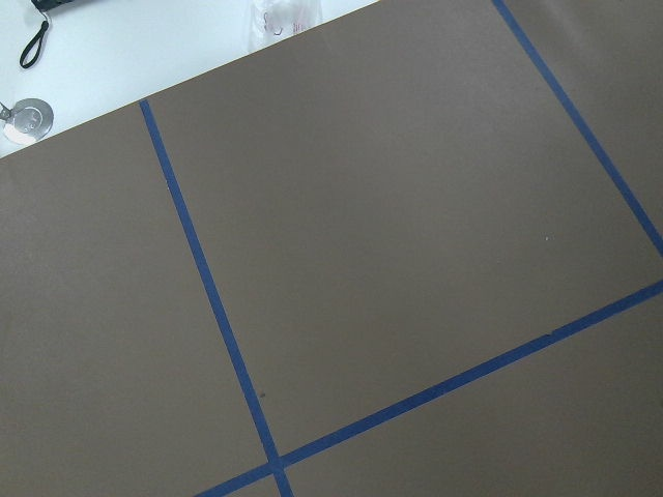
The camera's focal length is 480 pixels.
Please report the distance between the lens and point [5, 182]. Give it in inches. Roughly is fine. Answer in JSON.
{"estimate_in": 20}
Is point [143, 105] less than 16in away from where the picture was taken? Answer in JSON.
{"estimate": false}
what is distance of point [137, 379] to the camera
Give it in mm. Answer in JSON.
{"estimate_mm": 451}
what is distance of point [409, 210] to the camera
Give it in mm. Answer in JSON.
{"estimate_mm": 475}
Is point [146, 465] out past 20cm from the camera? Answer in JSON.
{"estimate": true}
